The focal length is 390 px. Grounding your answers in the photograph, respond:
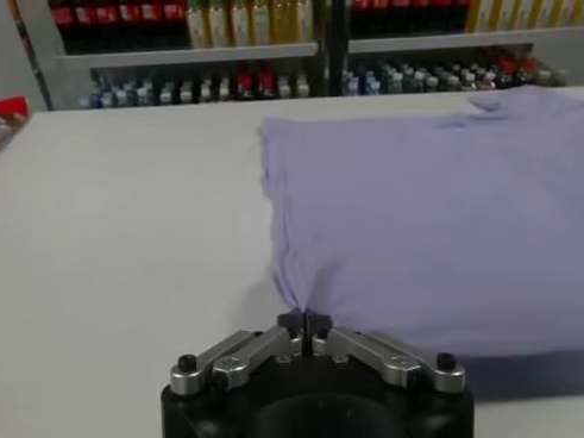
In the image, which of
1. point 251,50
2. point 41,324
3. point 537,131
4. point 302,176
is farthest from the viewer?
point 251,50

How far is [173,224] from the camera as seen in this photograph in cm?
39.1

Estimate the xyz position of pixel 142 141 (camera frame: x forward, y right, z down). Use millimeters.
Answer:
(552, -214, -111)

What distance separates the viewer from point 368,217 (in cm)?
37.8

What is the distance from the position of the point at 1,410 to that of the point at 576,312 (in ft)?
1.265

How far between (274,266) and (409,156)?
23.6 centimetres

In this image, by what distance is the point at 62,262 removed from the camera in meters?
0.346

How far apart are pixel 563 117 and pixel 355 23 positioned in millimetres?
982

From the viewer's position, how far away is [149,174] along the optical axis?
1.560 feet

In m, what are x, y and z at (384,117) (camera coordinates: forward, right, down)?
(0.596, 0.139, -0.153)

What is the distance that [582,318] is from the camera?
273 millimetres

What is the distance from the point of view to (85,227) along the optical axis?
0.389 m

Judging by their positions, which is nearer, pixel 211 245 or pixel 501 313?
pixel 501 313

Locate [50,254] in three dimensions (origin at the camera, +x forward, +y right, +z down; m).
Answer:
(0.355, -0.225, 0.033)

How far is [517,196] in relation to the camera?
39.4 centimetres

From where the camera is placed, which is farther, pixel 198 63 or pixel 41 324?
pixel 198 63

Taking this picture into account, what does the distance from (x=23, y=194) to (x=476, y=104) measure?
0.656 meters

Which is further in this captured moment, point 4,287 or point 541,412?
point 4,287

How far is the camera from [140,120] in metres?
0.614

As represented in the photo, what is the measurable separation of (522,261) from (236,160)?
0.333 metres

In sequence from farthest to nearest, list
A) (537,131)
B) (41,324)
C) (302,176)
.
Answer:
(537,131)
(302,176)
(41,324)

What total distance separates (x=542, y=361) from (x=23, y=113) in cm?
76.0

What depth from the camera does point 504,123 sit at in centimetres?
54.9
